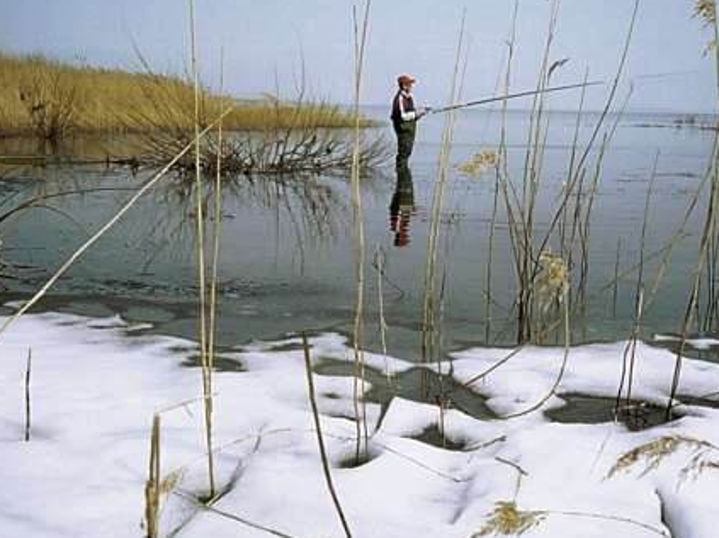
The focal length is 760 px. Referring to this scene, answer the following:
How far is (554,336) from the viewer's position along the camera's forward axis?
2730mm

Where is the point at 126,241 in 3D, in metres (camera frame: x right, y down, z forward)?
(-1.31, -0.15, 4.33)

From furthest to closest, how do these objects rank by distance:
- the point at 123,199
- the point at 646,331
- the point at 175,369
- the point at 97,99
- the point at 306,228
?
the point at 97,99, the point at 123,199, the point at 306,228, the point at 646,331, the point at 175,369

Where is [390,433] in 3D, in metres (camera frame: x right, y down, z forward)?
(0.07, 0.40, 1.83)

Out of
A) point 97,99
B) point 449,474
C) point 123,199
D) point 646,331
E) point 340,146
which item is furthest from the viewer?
point 97,99

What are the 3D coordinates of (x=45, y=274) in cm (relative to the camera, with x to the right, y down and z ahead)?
(-142, 2, 349)

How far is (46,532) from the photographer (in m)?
1.30

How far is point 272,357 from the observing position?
236cm

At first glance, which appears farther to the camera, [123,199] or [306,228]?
[123,199]

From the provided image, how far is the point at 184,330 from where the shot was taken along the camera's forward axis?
266 centimetres

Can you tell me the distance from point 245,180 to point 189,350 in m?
5.82

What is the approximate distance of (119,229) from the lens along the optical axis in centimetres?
472

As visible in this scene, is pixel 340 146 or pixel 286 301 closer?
pixel 286 301

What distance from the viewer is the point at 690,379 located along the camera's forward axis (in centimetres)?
222

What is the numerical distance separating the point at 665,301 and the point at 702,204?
3706 mm

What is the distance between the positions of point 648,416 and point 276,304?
155 centimetres

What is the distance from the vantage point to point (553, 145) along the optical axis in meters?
17.0

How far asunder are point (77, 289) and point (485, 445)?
6.84 ft

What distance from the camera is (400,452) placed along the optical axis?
1.69m

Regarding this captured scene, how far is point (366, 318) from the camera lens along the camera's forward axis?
2.88 m

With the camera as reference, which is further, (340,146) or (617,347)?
(340,146)

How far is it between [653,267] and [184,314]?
7.65 feet

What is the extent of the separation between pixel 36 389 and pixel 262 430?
0.66 m
